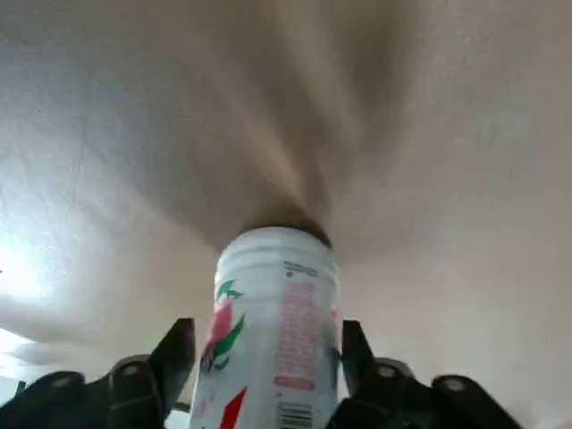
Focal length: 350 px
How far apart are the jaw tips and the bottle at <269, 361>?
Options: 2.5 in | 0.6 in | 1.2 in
1.2 in

